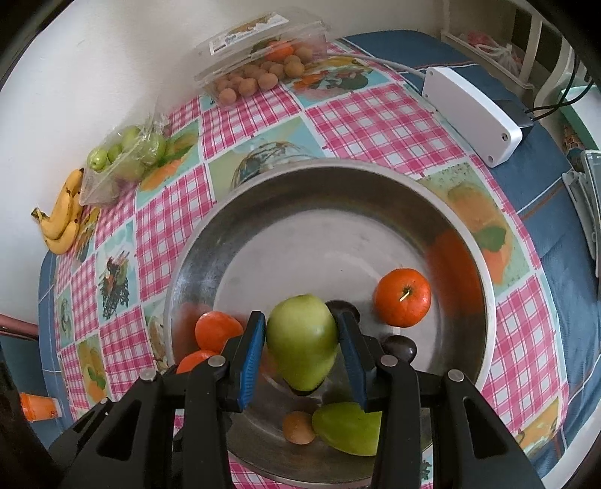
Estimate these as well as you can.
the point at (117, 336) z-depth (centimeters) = 20.6
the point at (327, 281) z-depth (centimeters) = 16.2
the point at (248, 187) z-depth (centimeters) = 16.1
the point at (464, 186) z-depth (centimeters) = 15.1
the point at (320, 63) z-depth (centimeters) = 23.6
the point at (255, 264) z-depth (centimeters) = 17.8
